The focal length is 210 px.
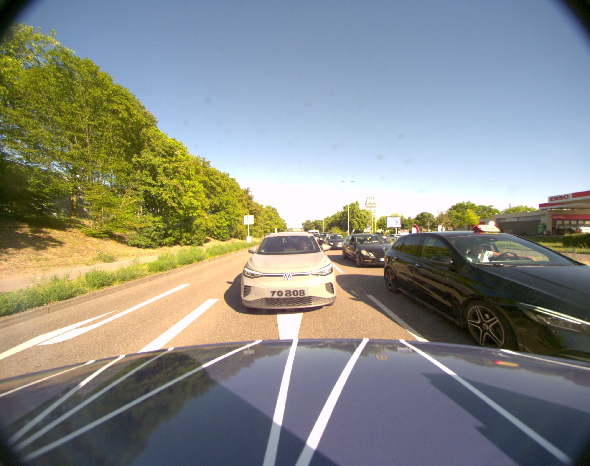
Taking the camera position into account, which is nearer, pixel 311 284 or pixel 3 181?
pixel 311 284

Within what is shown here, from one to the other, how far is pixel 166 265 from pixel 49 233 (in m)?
8.39

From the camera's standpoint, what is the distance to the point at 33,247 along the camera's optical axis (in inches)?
376

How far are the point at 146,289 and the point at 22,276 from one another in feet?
16.0

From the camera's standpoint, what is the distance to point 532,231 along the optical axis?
1450 inches

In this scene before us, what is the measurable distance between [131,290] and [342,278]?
7118mm

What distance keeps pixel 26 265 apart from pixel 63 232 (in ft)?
16.3

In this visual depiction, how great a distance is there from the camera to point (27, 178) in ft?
30.7

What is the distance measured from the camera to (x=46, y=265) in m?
8.65

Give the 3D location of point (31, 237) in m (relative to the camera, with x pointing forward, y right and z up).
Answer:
(10.19, -13.00, -0.11)

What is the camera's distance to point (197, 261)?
11.4m

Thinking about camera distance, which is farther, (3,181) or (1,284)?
(3,181)

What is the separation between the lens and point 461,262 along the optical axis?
4.24m

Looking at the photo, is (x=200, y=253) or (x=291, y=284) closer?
(x=291, y=284)

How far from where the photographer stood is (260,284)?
11.9ft

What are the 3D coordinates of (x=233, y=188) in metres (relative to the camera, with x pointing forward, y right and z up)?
(33.67, -10.25, 7.57)

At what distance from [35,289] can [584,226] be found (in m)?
63.9

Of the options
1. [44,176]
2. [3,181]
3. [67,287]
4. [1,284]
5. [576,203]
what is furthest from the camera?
[576,203]

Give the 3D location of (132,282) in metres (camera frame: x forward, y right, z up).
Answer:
(6.97, -5.52, -1.60)

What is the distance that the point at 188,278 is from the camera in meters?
8.64

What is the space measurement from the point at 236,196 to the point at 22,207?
2292 centimetres

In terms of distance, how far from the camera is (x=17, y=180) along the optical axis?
9298 mm

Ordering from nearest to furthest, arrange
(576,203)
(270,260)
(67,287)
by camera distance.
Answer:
(270,260)
(67,287)
(576,203)
